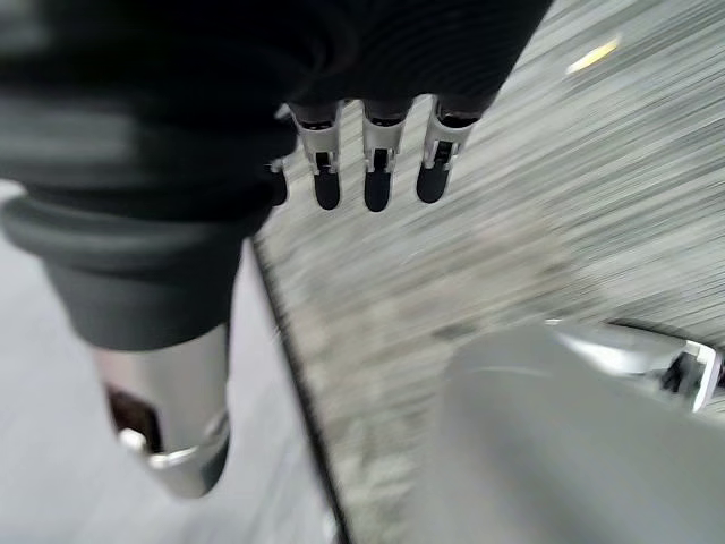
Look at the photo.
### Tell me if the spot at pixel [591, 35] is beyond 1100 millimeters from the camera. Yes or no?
No

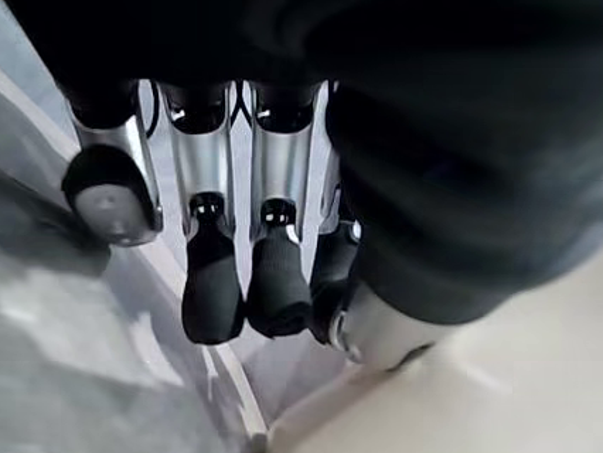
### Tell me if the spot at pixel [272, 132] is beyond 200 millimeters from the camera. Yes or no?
No

